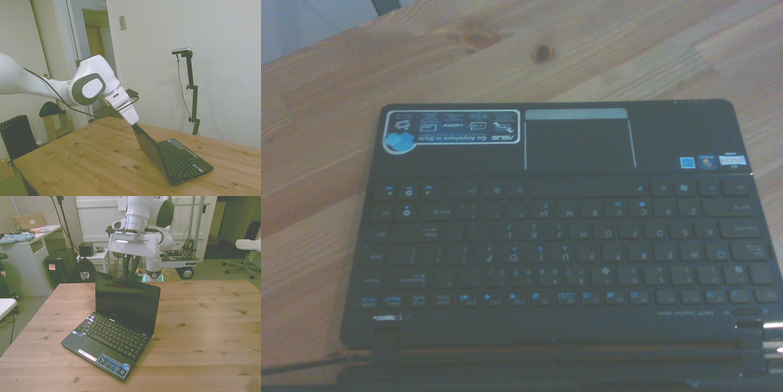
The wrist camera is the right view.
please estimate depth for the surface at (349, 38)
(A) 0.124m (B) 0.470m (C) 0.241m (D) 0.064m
(B)
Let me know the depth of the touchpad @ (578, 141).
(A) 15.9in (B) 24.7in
(A)
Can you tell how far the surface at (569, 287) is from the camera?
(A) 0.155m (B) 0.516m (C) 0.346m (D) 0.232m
(C)
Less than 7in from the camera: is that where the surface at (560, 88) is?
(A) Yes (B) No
(B)
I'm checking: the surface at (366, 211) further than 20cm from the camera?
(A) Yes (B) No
(A)
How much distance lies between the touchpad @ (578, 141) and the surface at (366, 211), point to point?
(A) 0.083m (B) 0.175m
(B)
